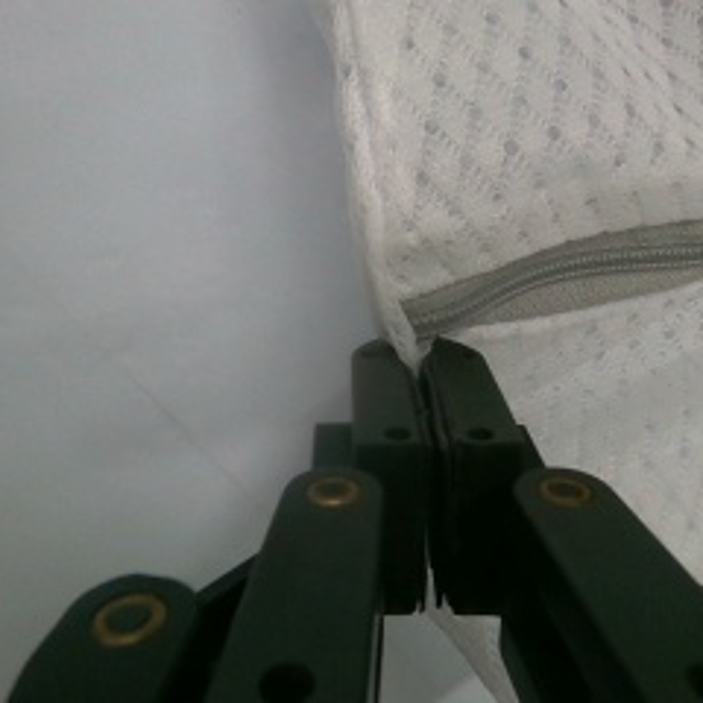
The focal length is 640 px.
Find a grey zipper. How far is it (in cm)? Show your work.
Location: (622, 265)
Opposite edges: (685, 225), (697, 276)
Apparent size = sqrt((697 - 685)^2 + (276 - 225)^2) = 52 px
Real size ≈ 1.2 cm
Distance = focal length * real size / apparent size = 640 * 1.2 / 52 = 14.8 cm
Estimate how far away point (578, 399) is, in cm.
13.1
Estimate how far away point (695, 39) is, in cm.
15.6
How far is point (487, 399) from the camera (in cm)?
8.4
